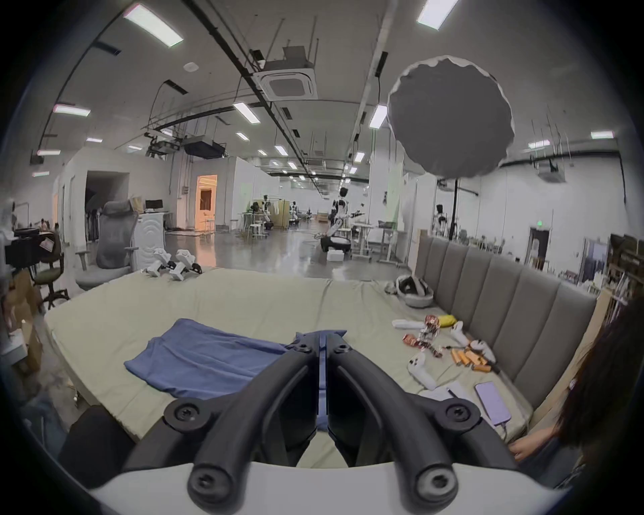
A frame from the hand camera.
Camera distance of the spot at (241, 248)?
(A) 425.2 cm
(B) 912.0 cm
A
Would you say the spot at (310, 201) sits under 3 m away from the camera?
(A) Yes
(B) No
B
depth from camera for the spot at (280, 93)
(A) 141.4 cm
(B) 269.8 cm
B
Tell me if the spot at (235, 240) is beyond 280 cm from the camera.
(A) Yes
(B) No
A
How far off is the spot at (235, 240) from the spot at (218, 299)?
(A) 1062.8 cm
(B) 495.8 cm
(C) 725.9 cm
B
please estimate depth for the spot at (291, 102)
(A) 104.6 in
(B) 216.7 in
B
